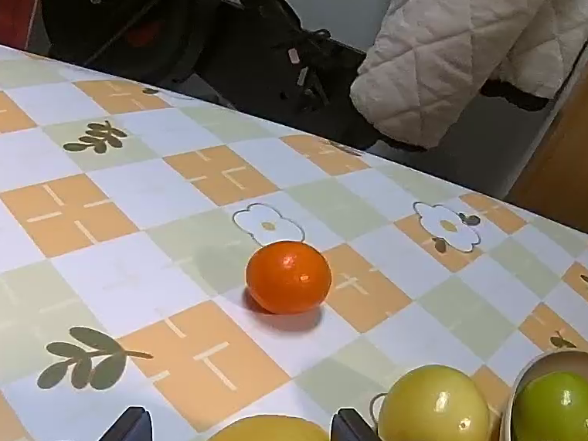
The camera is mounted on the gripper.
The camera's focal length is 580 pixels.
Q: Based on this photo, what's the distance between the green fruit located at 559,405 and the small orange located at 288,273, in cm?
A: Around 14.0 cm, point to point.
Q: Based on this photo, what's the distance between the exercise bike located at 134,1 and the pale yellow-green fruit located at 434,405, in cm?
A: Around 110.2 cm, point to point.
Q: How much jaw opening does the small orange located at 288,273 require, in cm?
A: Something like 4.0 cm.
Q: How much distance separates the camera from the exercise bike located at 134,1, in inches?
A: The depth is 42.1 in.
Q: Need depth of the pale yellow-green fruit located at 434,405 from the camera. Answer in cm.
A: About 21.0 cm.
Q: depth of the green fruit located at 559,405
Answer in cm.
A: It's 22.9 cm away.
